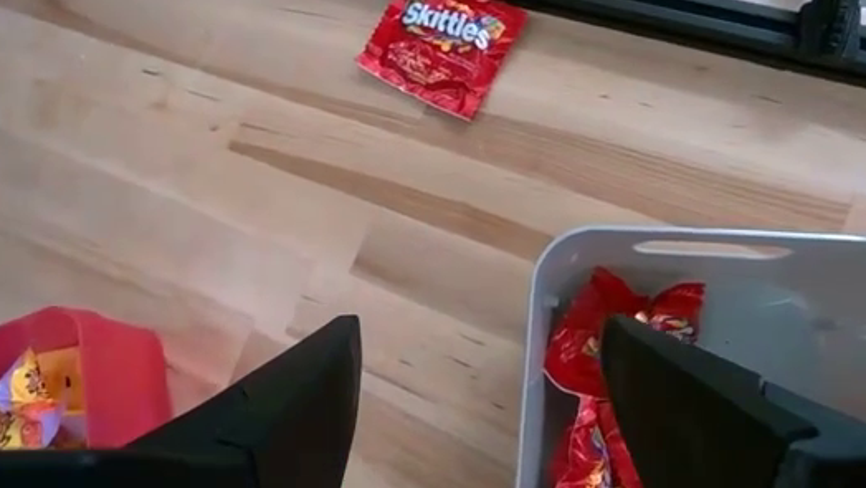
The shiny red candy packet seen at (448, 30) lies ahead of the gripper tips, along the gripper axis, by 24 cm.
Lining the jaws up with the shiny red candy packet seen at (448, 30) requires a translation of 1 cm to the left and 6 cm up.
